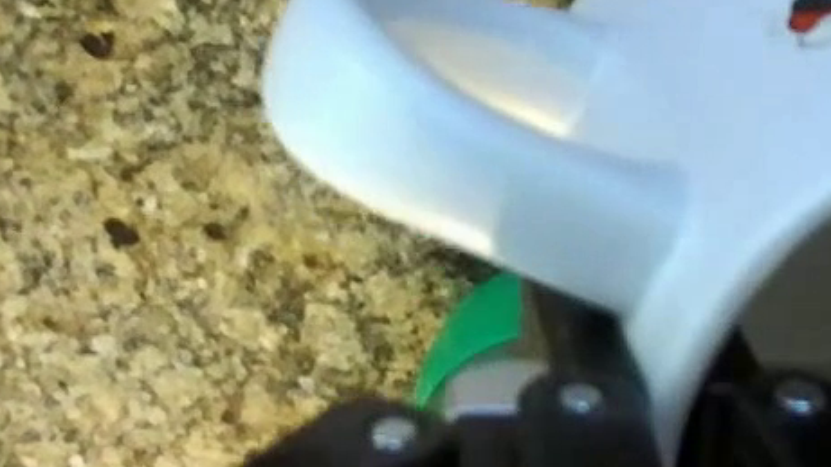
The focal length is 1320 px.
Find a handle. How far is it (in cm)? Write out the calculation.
Position in the image: (426, 74)
Edges: (274, 29), (681, 201)
Size in the image = √((681 - 274)² + (201 - 29)²) = 442 px
Real size ≈ 5.3 cm
Distance = focal length × real size / size in the image = 1320 × 5.3 / 442 = 15.8 cm
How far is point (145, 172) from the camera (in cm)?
39.6
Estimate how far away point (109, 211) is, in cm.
40.4
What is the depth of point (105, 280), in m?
0.415
